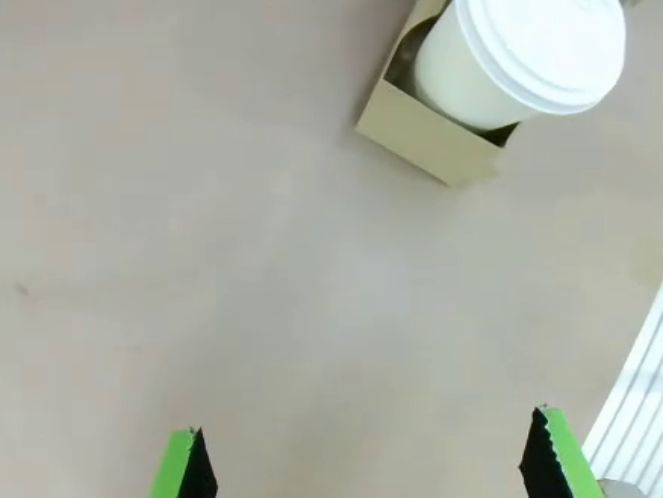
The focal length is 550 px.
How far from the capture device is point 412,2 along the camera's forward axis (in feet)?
1.34

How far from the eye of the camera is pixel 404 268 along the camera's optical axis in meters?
0.39

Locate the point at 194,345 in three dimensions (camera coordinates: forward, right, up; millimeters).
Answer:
(361, -93, -65)

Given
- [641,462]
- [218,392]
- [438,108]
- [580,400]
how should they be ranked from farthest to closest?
[641,462]
[580,400]
[218,392]
[438,108]

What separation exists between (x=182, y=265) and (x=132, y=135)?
100 millimetres

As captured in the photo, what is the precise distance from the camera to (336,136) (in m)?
0.39

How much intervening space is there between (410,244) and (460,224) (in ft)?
0.14

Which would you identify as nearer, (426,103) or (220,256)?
(426,103)

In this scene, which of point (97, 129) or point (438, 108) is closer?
point (438, 108)

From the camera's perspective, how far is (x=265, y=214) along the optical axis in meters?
0.38

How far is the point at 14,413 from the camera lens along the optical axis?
1.099 feet

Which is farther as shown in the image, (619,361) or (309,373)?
(619,361)

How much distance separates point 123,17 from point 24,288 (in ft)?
0.69

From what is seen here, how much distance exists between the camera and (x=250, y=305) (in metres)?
0.37

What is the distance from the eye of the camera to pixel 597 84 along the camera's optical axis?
0.23 meters

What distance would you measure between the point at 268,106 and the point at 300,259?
0.367 ft

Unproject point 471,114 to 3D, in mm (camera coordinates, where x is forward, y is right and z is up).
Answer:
(289, 76, 75)

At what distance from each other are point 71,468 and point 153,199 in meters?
0.20

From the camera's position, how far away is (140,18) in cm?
37.3

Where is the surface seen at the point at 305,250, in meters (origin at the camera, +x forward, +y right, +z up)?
(0.378, -0.018, -0.001)

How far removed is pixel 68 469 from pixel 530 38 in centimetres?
39.0

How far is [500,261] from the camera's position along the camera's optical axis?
1.316ft

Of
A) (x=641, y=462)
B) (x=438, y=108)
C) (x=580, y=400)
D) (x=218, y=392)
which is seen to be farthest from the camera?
(x=641, y=462)
